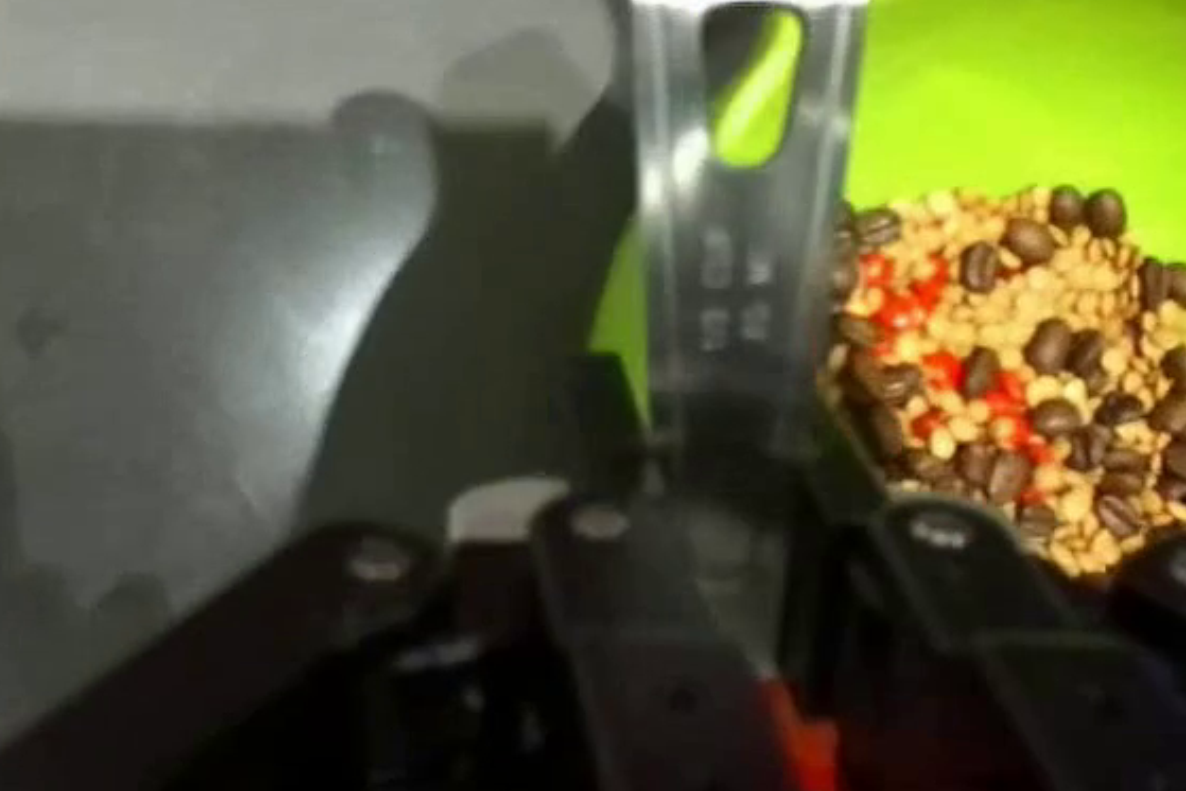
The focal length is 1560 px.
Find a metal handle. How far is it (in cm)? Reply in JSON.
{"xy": [735, 223], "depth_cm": 14.1}
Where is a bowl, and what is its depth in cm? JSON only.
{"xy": [1121, 47], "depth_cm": 30.4}
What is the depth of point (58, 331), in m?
0.286
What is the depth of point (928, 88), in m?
0.313
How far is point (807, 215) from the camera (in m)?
0.140
